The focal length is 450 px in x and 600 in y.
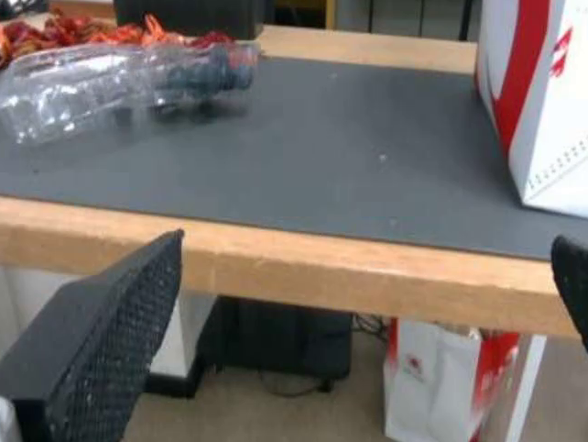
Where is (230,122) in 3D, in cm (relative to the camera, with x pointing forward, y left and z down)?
(42.0, 5.8, -6.8)

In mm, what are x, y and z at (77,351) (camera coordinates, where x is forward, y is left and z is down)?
(76, 35, 16)

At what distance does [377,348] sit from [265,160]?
110.9 centimetres

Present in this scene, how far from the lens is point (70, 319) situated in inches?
3.24

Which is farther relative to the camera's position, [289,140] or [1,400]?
[289,140]

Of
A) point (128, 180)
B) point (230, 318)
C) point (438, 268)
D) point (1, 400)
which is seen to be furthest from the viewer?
point (230, 318)

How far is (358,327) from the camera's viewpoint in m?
1.440

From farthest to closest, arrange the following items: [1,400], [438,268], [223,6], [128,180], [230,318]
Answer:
[230,318] > [223,6] > [128,180] > [438,268] > [1,400]

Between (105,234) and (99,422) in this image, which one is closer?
(99,422)

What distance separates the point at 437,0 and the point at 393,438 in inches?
84.95

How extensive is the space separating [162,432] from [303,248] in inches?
40.72

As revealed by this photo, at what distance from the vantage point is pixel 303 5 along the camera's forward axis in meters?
2.460

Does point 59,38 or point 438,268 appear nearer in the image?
point 438,268

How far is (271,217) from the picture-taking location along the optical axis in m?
0.292

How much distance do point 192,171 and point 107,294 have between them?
0.257 meters

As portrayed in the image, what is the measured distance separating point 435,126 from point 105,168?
29.9 centimetres

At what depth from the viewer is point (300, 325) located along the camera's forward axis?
1.345 metres

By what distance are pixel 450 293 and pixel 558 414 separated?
1190mm

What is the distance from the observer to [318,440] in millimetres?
1137

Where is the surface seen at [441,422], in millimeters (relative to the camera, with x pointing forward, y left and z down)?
(1046, -360, 366)

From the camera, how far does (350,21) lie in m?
2.767

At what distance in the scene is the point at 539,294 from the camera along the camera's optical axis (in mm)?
250

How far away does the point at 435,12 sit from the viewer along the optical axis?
2.674 metres
